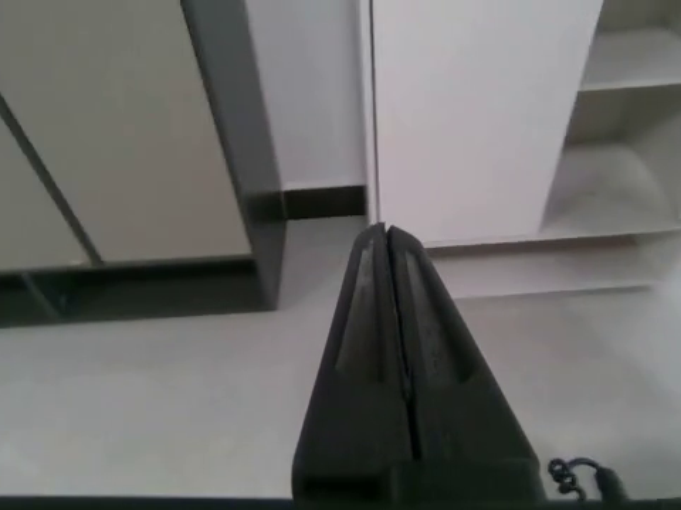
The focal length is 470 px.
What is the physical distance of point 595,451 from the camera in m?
0.575

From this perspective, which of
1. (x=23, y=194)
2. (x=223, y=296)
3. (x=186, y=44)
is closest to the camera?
(x=186, y=44)

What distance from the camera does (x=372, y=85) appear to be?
50.8 cm

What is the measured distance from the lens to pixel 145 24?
46.1cm

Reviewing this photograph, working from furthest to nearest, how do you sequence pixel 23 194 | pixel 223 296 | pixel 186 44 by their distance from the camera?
pixel 223 296 > pixel 23 194 > pixel 186 44

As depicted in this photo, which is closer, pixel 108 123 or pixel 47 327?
pixel 108 123

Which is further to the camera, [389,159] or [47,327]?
[47,327]

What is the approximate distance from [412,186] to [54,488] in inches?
23.82

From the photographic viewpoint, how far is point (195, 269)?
79.7cm

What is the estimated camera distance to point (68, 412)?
0.669m

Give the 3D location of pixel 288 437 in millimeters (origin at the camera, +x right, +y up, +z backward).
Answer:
(-70, -244, -620)

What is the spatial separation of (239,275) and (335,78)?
360 millimetres

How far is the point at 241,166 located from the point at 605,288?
60.7cm

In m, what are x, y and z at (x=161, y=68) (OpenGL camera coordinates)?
(-0.188, 0.195, -0.490)

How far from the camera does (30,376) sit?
71.6cm

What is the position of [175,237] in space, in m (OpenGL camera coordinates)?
(-0.229, 0.025, -0.648)

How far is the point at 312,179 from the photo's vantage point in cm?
88.9

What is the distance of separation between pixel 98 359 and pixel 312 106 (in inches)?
21.02

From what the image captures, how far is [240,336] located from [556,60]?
1.872ft

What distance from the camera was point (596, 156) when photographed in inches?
29.87

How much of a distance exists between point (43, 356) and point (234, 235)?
1.272 feet

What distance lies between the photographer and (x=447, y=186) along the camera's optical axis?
1.960ft
